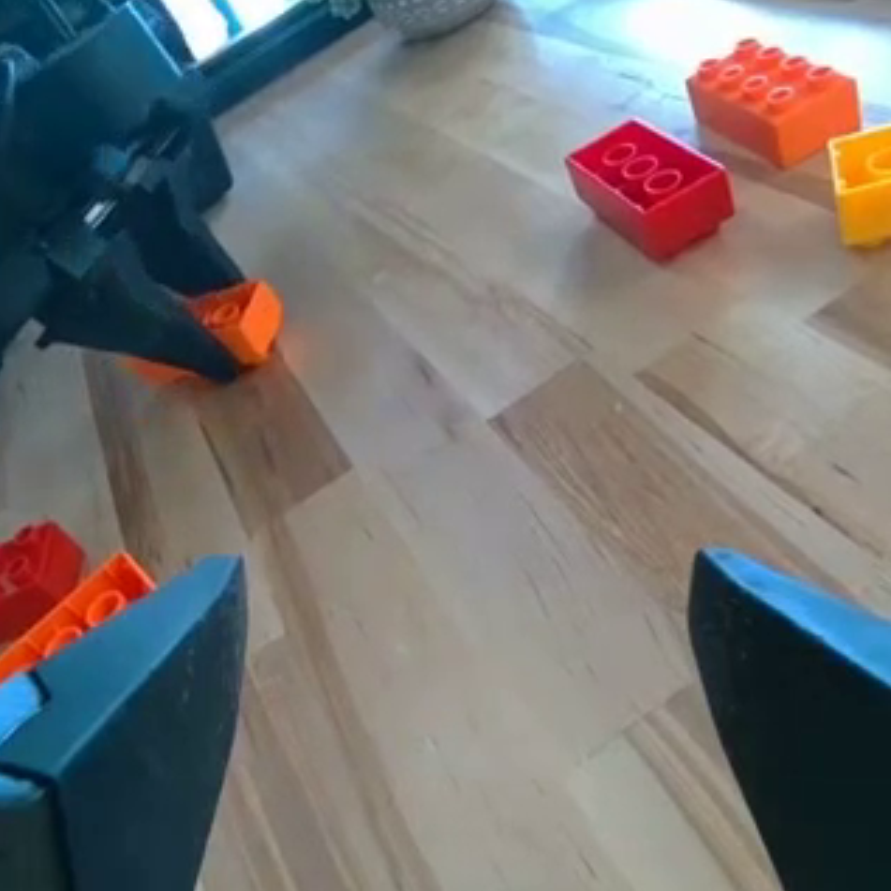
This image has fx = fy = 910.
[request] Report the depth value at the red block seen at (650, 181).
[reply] ~324 mm
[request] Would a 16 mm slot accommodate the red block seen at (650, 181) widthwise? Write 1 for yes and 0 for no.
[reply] 0
